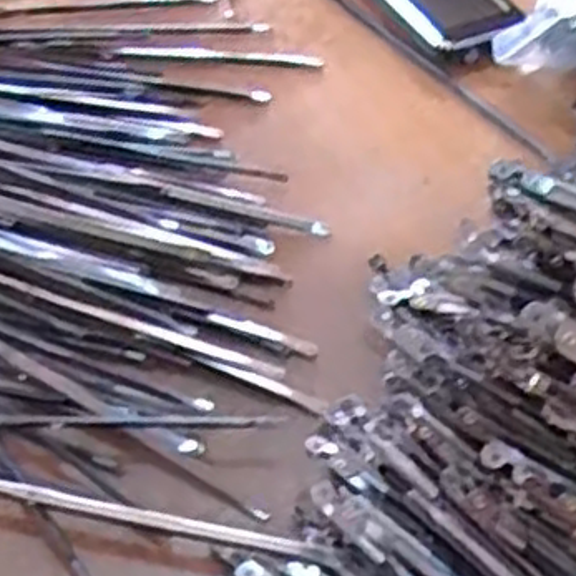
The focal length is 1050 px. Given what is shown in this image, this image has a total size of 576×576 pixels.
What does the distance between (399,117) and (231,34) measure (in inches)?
3.52

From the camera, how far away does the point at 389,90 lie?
465mm

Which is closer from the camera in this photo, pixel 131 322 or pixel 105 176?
pixel 131 322

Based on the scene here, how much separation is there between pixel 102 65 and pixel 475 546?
26.5 centimetres

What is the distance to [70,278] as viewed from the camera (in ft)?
1.215

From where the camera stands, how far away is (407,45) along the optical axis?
47.7cm

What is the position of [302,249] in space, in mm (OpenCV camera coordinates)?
(6, -15, 398)

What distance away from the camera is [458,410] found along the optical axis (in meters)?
0.282

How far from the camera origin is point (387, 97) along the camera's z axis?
0.462 metres

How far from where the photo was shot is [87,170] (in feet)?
1.327

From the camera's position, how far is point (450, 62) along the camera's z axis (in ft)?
1.551

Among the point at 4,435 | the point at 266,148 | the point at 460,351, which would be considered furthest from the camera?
the point at 266,148

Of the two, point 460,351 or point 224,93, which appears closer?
point 460,351

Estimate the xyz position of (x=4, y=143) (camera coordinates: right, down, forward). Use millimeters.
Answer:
(-110, -56, 405)

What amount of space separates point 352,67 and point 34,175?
15.8cm

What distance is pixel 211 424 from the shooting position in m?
0.334

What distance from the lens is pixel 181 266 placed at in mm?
383

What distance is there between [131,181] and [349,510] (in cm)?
16.5

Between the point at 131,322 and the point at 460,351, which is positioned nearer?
the point at 460,351

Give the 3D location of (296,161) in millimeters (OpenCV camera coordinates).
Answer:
(3, -52, 427)

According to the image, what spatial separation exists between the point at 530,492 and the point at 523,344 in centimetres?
3.7

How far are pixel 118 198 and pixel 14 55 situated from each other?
0.105 m

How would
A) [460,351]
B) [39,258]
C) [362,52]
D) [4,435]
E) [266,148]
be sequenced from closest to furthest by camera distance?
[460,351] < [4,435] < [39,258] < [266,148] < [362,52]
